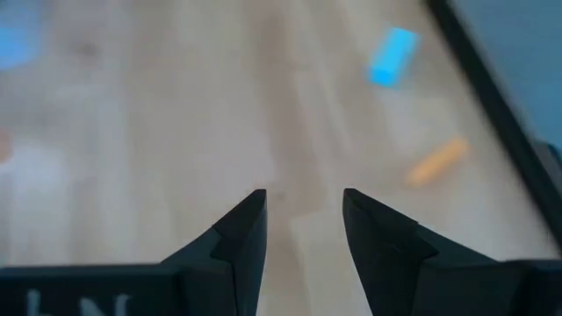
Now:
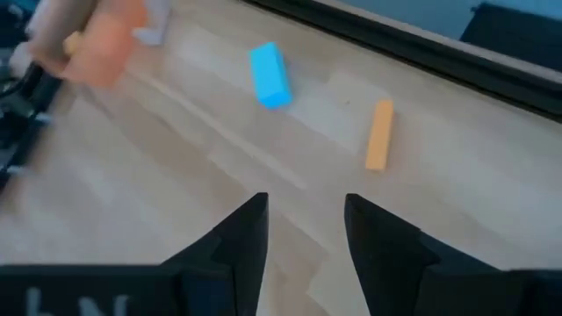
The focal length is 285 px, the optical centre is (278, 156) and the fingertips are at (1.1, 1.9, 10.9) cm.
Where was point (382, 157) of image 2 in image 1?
[426, 178]
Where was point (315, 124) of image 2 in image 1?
[393, 118]
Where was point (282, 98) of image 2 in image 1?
[385, 79]
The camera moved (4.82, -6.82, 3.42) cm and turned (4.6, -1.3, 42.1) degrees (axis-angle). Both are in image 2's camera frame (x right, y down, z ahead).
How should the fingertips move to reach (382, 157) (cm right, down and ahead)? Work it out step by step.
Same point in image 1: (426, 178)
Lens distortion: small
Without the rotation = (426, 178) rotated by (-4.6, 1.3, -42.1) degrees = (417, 91)
Parallax in y = 91 − 157 = -66 px
Pixels from centre = 91 − 156 = -65 px
Depth = (focal length × move down − pixels from centre × move ahead) ÷ parallax = (285 × (-6.82) − (-65) × 3.42) ÷ (-66) = (-1943.7 − (-222.3)) ÷ (-66) = -1721.4 ÷ (-66) = 26.1 cm
Right of the camera = (x − centre x) × depth ÷ focal length = (382 − 278) × 26.1 ÷ 285 = 9.5 cm
Down from the camera = (y − centre y) × depth ÷ focal length = (157 − 156) × 26.1 ÷ 285 = 0.1 cm
Offset = (right, down, depth) − fingertips = (9.5, 0.1, 26.1) − (1.1, 1.9, 10.9) = (8.4, -1.8, 15.2) cm
Would closing now pinch that exact spot? no
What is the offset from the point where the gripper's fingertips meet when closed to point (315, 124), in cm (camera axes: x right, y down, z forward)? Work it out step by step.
Same point in image 1: (393, 118)
Lens distortion: small
Without the rotation = (393, 118) rotated by (-4.6, 1.3, -42.1) degrees = (351, 70)
Parallax in y = 70 − 124 = -54 px
Pixels from centre = 70 − 156 = -86 px
Depth = (focal length × move down − pixels from centre × move ahead) ÷ parallax = (285 × (-6.82) − (-86) × 3.42) ÷ (-54) = (-1943.7 − (-294.12)) ÷ (-54) = -1649.58 ÷ (-54) = 30.5 cm
Right of the camera = (x − centre x) × depth ÷ focal length = (315 − 278) × 30.5 ÷ 285 = 4.0 cm
Down from the camera = (y − centre y) × depth ÷ focal length = (124 − 156) × 30.5 ÷ 285 = -3.4 cm
Offset = (right, down, depth) − fingertips = (4.0, -3.4, 30.5) − (1.1, 1.9, 10.9) = (2.9, -5.3, 19.6) cm
Would closing now pinch that exact spot? no
